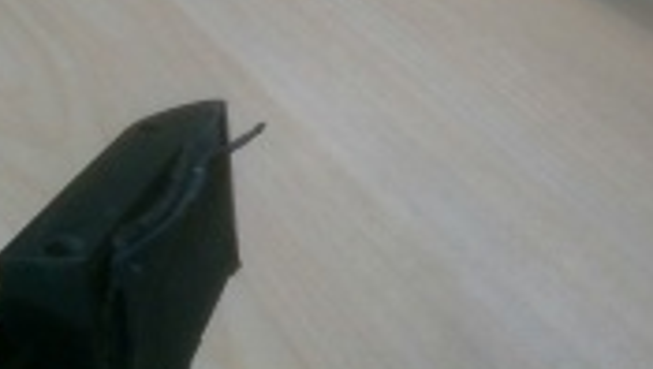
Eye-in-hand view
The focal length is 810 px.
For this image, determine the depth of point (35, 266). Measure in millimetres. approx. 69 millimetres
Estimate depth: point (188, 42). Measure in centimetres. approx. 22.6 centimetres
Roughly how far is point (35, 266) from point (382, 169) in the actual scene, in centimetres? approx. 13.1 centimetres
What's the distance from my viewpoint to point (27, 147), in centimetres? approx. 21.6 centimetres
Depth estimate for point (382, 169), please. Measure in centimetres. approx. 19.4 centimetres
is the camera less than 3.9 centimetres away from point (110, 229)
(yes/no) no
